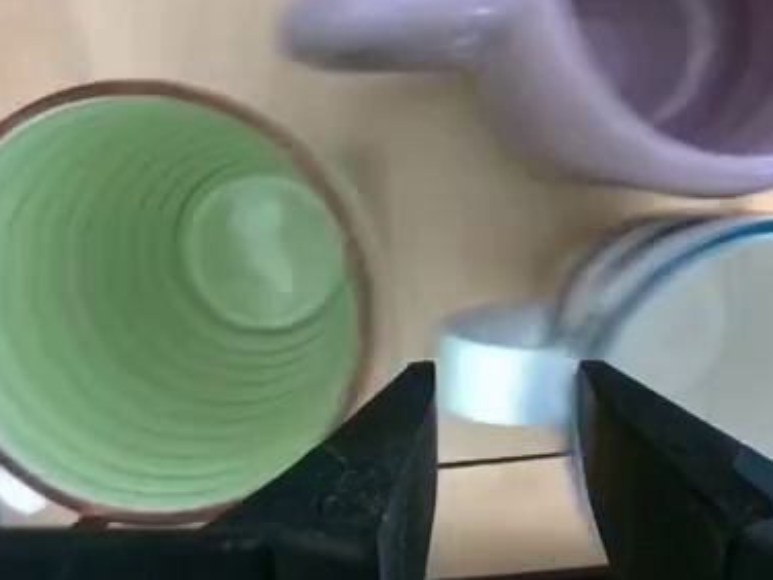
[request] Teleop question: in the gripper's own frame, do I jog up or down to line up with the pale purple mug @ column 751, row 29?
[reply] up
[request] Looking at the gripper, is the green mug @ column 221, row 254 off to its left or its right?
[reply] left
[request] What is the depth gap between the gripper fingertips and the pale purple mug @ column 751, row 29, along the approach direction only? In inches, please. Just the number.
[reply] 3.7
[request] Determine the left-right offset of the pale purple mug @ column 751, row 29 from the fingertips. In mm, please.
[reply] 70 to the right
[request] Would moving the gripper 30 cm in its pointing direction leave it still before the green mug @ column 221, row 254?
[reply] no
